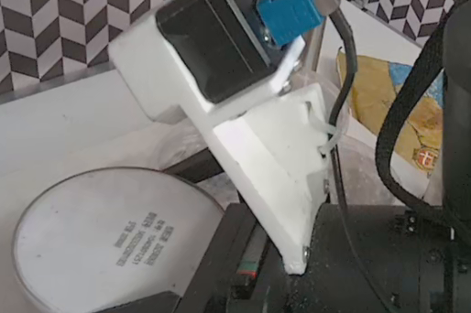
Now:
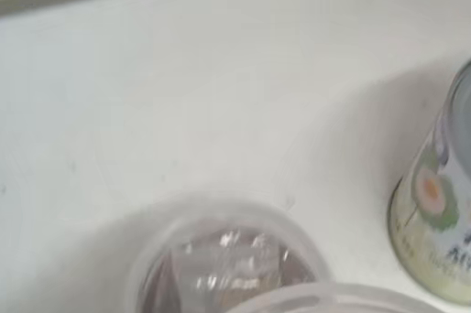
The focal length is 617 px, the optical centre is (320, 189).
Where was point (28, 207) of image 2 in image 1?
out of view
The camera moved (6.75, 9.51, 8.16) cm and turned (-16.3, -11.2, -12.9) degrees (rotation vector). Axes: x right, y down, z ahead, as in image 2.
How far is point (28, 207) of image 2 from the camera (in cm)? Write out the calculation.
Same point in image 1: out of view, so can't triangulate
Depth by eye ≈ 26.4 cm
